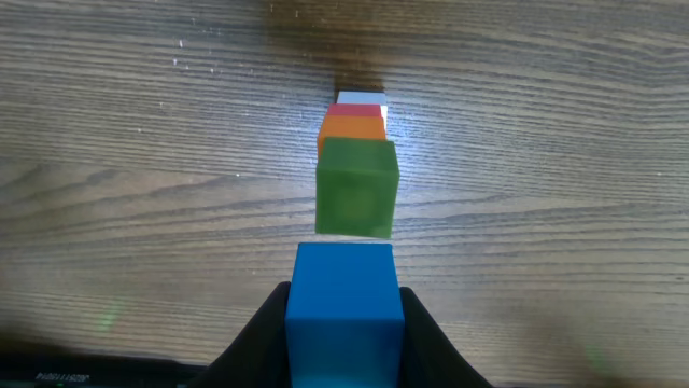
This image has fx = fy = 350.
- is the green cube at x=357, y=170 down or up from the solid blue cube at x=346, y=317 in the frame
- Up.
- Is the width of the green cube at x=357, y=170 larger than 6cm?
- Nope.
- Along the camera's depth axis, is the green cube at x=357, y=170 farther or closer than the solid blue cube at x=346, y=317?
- Farther.
